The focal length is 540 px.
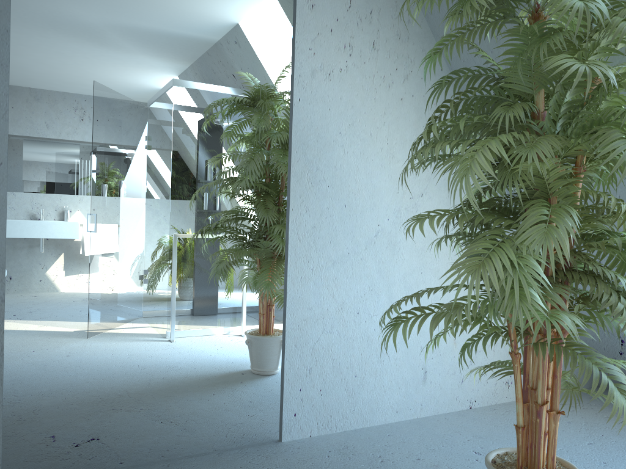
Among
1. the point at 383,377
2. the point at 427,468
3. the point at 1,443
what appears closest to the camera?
the point at 1,443

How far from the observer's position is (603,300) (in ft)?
4.75

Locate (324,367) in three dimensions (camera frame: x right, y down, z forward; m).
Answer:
(0.06, 0.62, 2.53)

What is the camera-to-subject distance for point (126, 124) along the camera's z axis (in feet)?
6.87

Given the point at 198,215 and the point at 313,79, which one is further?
the point at 313,79

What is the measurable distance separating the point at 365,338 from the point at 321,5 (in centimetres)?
157

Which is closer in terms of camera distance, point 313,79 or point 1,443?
point 1,443

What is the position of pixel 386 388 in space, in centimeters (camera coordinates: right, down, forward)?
(36, 77, 270)

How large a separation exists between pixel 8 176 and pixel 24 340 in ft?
1.94

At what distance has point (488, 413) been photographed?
2.92 meters

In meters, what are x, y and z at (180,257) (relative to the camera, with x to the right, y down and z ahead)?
(-0.54, 0.09, 2.21)

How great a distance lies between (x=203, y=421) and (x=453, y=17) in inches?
72.0

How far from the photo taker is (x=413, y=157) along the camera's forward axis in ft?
5.65

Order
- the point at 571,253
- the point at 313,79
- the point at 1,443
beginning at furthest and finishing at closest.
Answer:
the point at 313,79 → the point at 1,443 → the point at 571,253

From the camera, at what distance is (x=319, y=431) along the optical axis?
2531 mm

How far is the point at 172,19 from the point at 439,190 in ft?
4.98

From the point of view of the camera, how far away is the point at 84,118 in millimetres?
2023

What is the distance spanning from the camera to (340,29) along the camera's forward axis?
98.6 inches

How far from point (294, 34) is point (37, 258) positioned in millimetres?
1407

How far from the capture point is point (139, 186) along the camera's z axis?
83.6 inches

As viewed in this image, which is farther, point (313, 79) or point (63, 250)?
point (313, 79)

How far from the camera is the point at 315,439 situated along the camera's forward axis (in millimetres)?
2479

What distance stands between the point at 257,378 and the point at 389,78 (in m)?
1.55
